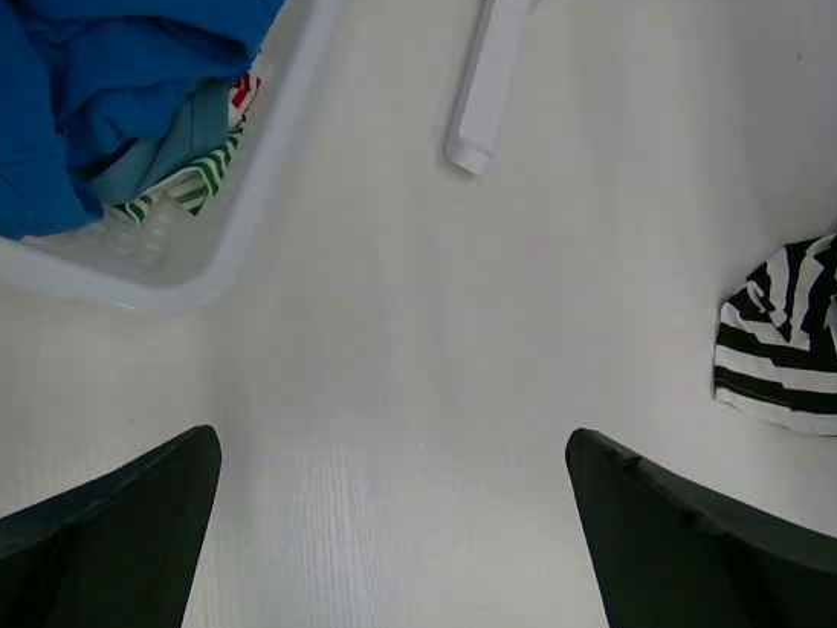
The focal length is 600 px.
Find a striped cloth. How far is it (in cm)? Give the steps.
Pixel: (805, 330)
Opposite edges: (802, 242), (802, 431)
Size in the image = 431 - 242 = 189 px
Real size ≈ 17.2 cm
Depth = focal length · real size / size in the image = 600 · 17.2 / 189 = 54.6 cm
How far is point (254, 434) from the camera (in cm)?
36.0
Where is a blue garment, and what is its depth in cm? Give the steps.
Pixel: (197, 129)
Opposite edges: (106, 204), (228, 99)
Size in the image = √((228 - 106)² + (204 - 99)²) = 161 px
Real size ≈ 8.6 cm
Depth = focal length · real size / size in the image = 600 · 8.6 / 161 = 32.0 cm
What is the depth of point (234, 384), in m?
0.361
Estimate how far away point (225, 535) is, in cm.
34.6
